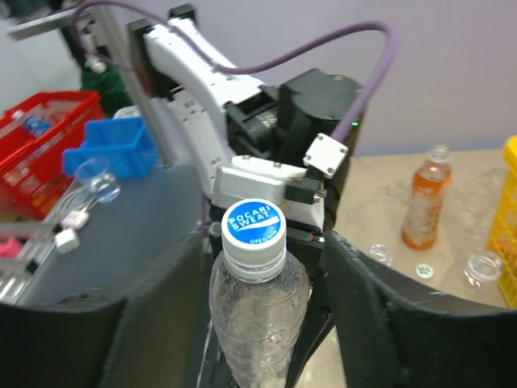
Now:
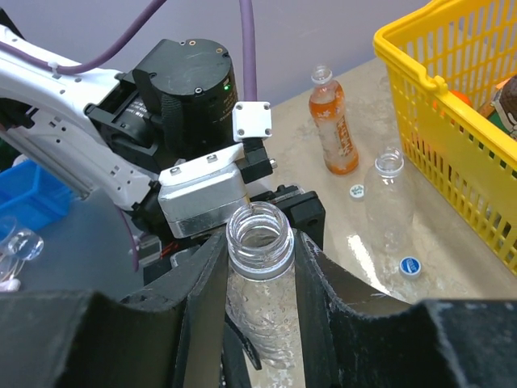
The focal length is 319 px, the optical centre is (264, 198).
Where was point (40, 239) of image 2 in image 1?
[118, 188]
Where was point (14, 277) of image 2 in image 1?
[86, 211]
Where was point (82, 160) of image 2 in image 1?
[199, 145]
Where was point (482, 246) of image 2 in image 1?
out of view
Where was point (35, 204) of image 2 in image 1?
[127, 157]
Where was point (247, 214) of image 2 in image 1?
moved
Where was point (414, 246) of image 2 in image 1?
hidden
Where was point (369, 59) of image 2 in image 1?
[476, 148]
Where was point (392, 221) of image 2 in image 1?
hidden
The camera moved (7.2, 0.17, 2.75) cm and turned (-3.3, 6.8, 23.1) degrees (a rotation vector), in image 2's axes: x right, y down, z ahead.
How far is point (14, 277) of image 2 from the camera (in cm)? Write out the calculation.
Match in image 1: (86, 211)
Lens distortion: small
With the camera's turn undone = (86, 211) rotated by (3.3, -6.8, -23.1) degrees = (53, 275)
Parallax in x = 53 - 14 = 39 px
Pixels from centre = 53 - 264 = -211 px
Depth = (focal length × move right - pixels from centre × move ahead) / parallax = (319 × 7.2 - (-211) × 2.75) / 39 = (2296.8 - (-580.25)) / 39 = 2877.05 / 39 = 73.8 cm
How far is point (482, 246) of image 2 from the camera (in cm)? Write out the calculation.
Match in image 1: out of view, so can't triangulate
Estimated depth ≈ 46.3 cm
